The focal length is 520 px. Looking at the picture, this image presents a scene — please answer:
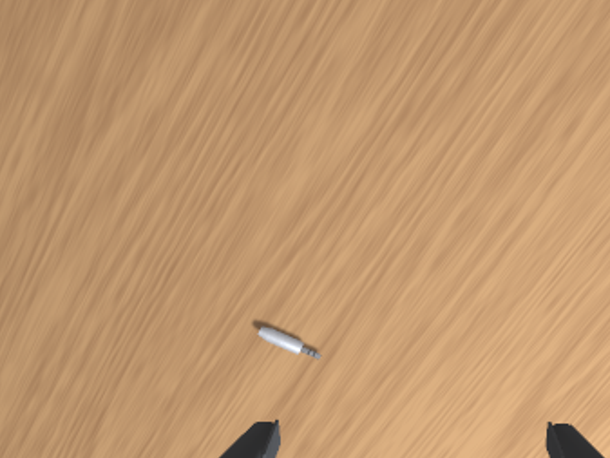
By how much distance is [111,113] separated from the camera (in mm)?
314

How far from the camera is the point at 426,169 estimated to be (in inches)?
11.69

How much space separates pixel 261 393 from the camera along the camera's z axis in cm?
36.1

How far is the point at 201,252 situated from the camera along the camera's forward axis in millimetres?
334

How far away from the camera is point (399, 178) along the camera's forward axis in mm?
301

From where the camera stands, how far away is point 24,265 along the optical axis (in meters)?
0.35

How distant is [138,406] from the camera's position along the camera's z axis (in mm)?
377

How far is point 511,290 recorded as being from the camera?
31.3 cm

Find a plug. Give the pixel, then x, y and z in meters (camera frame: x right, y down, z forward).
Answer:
[285,341], at (-0.010, 0.071, 0.337)
